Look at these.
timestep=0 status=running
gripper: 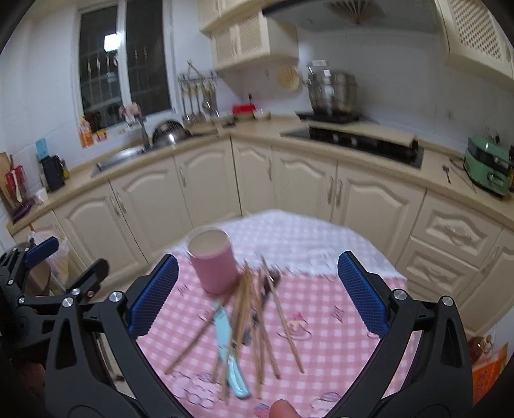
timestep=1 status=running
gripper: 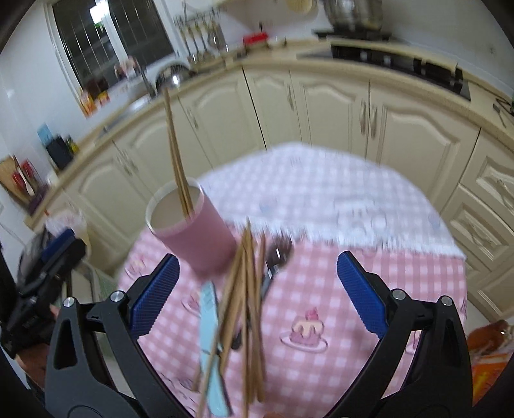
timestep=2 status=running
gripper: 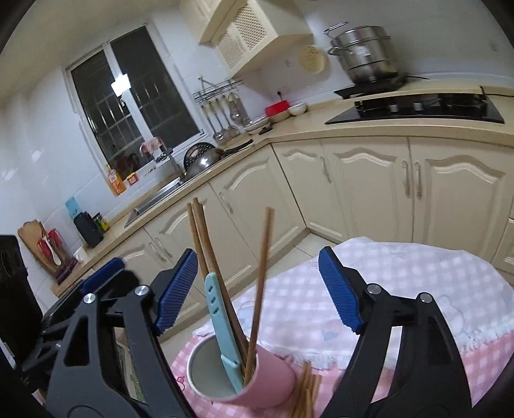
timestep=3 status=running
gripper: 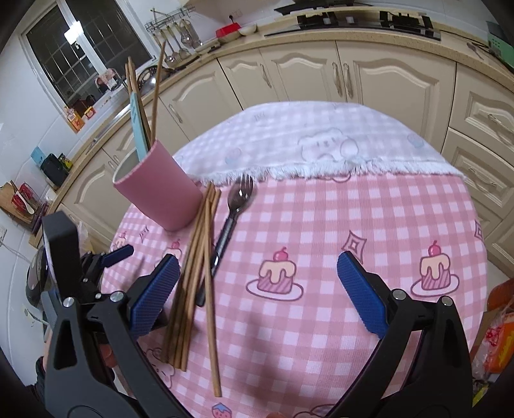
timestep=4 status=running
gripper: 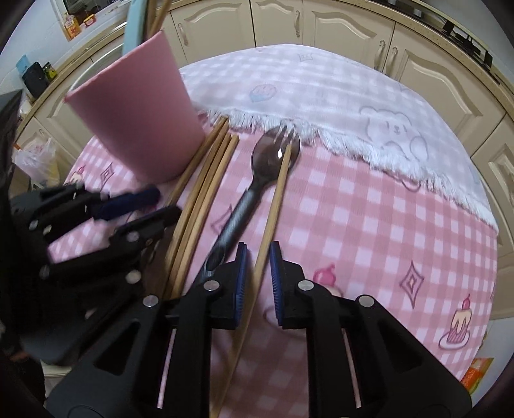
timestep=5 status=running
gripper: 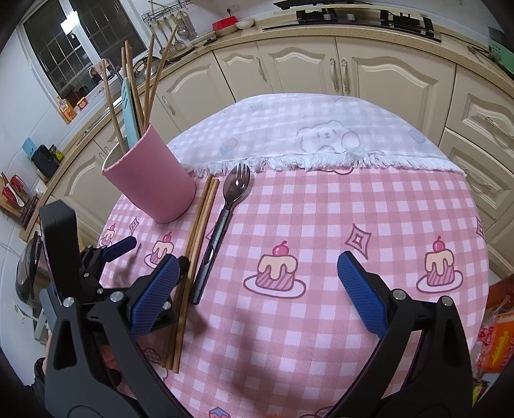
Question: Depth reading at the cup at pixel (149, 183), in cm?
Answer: 19.3 cm

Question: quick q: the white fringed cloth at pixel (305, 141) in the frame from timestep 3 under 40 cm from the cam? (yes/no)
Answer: yes

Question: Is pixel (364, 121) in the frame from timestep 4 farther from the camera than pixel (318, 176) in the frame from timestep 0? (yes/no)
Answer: no

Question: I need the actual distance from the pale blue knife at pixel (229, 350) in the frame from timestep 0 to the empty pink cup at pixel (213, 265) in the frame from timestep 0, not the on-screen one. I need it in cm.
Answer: 14.6 cm

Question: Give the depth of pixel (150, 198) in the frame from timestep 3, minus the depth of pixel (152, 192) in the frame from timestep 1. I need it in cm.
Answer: -88.7 cm

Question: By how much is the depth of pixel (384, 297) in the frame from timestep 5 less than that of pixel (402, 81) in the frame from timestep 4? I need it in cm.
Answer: 35.4 cm

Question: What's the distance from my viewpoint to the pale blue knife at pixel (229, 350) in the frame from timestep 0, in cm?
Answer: 23.6 cm

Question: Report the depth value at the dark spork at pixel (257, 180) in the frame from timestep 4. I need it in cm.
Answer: 14.3 cm

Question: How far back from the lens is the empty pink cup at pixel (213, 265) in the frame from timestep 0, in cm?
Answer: 30.5 cm

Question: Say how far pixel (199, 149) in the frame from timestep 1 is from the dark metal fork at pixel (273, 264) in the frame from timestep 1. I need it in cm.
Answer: 105.6 cm

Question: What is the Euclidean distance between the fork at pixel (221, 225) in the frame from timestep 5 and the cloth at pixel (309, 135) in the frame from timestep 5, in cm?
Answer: 15.7 cm

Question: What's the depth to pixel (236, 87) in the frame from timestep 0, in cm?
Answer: 178.4 cm

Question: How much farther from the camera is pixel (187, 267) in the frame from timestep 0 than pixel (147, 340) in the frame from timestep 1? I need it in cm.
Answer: 20.8 cm

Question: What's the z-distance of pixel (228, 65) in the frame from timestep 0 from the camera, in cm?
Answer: 139.4 cm

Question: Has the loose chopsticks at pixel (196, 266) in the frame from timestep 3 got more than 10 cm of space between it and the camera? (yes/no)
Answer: yes

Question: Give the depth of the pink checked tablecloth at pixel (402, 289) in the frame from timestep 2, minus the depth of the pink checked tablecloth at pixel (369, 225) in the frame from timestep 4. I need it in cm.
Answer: 7.0 cm

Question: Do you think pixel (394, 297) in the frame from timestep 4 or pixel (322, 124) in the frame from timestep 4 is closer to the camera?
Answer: pixel (394, 297) in the frame from timestep 4

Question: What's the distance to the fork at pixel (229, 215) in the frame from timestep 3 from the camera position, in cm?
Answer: 23.2 cm

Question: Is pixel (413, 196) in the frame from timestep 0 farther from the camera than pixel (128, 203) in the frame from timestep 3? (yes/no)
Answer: no

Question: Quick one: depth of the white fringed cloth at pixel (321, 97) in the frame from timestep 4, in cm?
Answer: 18.0 cm

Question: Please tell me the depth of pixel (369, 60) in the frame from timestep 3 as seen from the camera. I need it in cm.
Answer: 43.6 cm

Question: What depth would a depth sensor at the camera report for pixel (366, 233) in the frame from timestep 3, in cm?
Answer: 16.4 cm

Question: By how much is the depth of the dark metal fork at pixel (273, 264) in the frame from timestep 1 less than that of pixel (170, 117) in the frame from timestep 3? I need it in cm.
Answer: 75.3 cm

